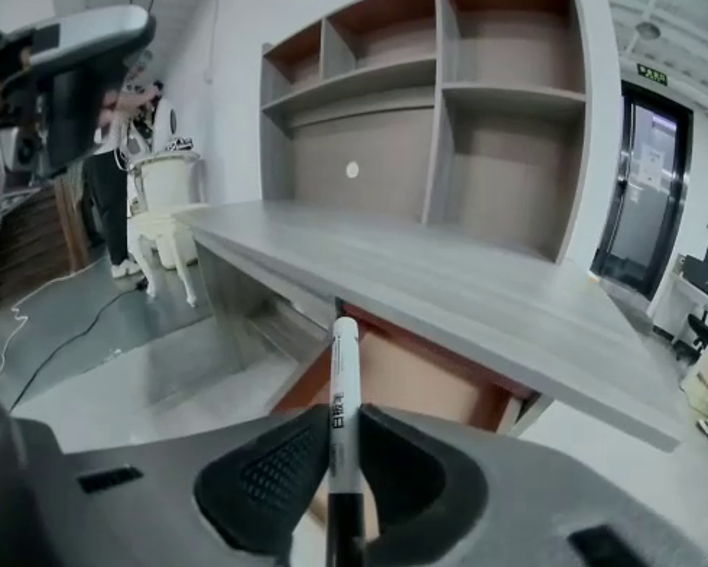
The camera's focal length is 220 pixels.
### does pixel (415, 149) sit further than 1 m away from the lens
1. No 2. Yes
1

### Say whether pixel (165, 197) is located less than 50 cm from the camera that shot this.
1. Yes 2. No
2

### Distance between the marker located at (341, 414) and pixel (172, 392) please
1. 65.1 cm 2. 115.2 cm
2

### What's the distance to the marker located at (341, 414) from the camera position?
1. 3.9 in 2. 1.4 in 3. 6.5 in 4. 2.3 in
1

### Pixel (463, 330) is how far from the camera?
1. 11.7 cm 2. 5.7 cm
1

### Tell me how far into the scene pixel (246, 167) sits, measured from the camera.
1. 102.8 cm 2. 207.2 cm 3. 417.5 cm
1

